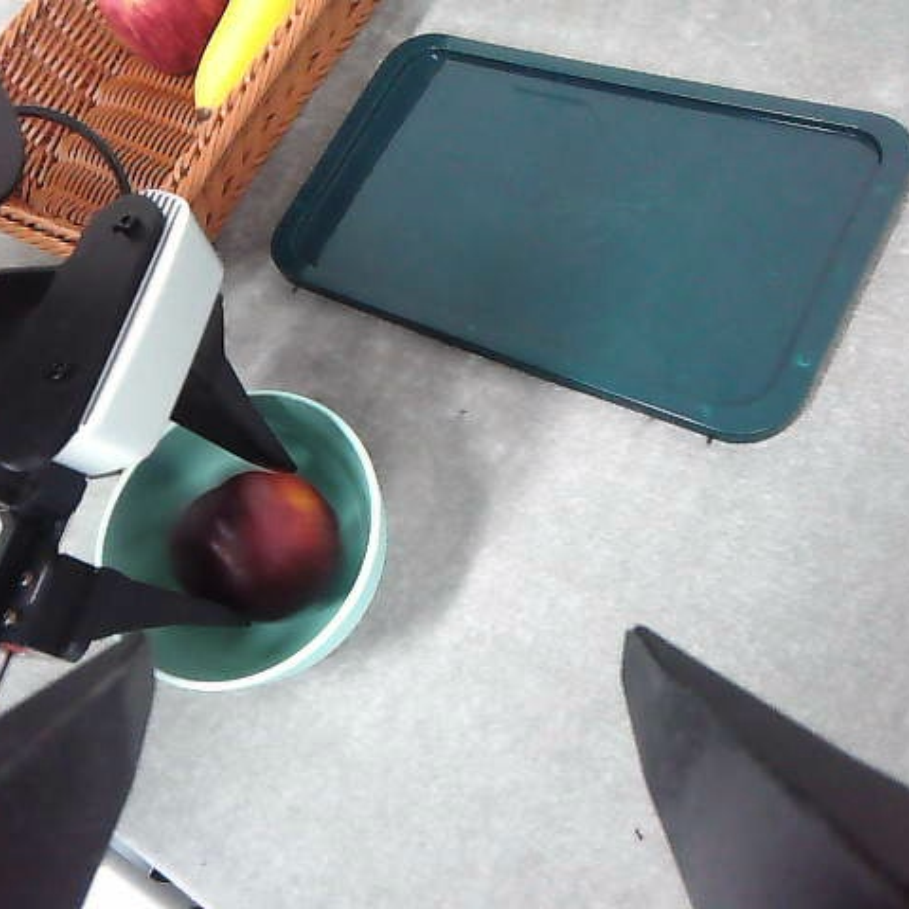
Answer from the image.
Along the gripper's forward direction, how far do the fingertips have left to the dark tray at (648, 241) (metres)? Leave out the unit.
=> 0.287
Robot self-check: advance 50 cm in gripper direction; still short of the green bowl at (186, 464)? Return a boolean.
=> False
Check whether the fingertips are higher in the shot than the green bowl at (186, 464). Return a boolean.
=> False
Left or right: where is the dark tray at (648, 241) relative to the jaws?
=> right
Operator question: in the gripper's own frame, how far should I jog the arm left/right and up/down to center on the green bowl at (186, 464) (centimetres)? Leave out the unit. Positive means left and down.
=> (8.5, 6.3)
